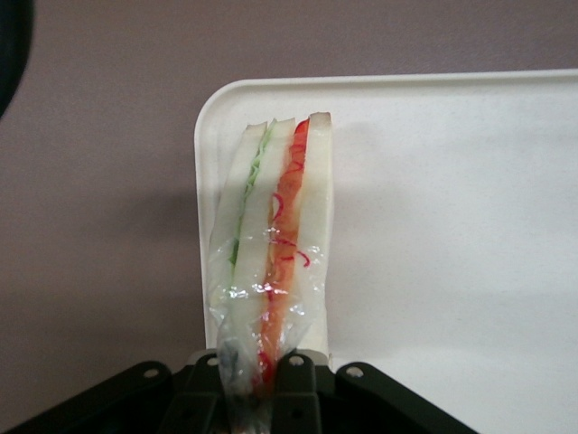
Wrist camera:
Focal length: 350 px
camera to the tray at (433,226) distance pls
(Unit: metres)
0.208 metres.
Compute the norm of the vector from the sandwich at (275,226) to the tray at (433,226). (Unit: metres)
0.115 metres.
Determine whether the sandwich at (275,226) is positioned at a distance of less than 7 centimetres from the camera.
No.
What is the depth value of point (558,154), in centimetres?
19.2 centimetres.
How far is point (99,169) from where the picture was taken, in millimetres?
234 millimetres.
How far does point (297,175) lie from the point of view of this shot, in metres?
0.151 metres.
